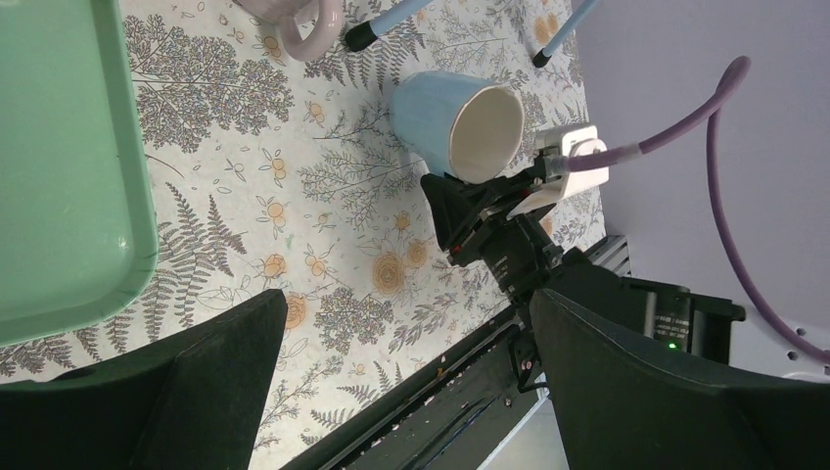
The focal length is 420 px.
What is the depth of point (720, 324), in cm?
29.2
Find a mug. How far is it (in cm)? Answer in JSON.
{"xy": [456, 115], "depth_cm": 32.7}
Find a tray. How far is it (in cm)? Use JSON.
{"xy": [78, 245], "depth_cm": 24.5}
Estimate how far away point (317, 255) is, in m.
0.357
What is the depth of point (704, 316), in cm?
29.5
